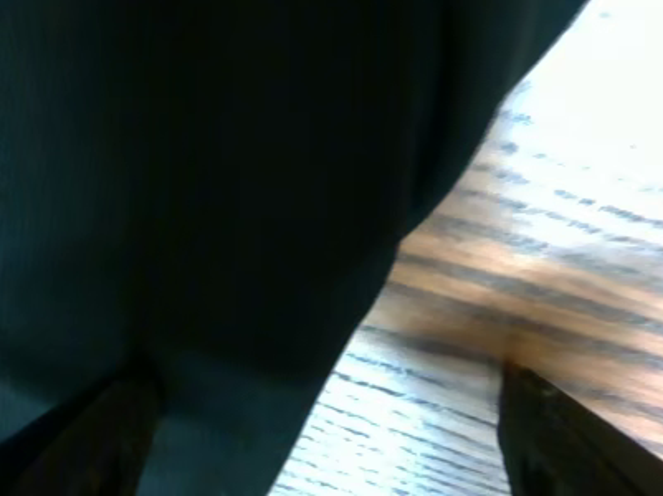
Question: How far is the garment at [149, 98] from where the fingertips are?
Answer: 59 millimeters

